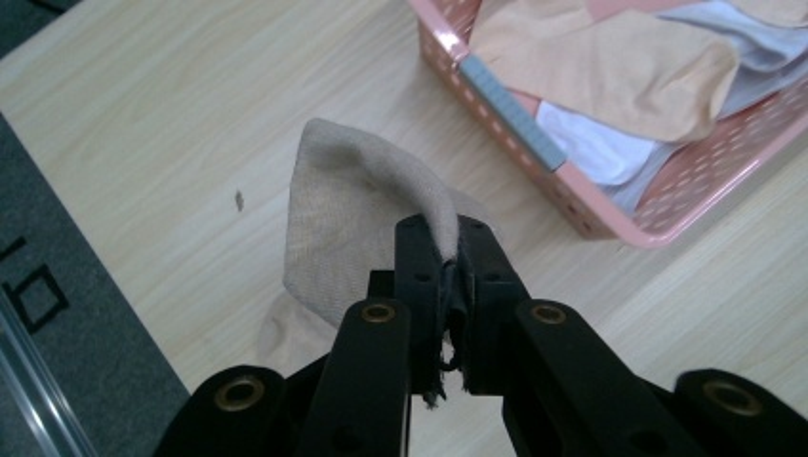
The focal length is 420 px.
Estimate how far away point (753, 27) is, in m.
0.271
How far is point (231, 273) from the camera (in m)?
0.305
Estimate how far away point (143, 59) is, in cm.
32.7
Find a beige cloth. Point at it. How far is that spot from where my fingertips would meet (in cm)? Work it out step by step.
Where the fingertips would meet: at (439, 256), depth ≈ 11.4 cm
Beige cloth: at (637, 71), depth ≈ 28.4 cm
Ahead = object depth - fingertip depth = 28.4 - 11.4 = 17.0 cm
Right of the fingertips ≈ 15.2 cm
Down from the fingertips ≈ -11.6 cm
Distance = √(ahead² + right² + down²) = √(17.0² + 15.2² + (-11.6)²) = 25.6 cm
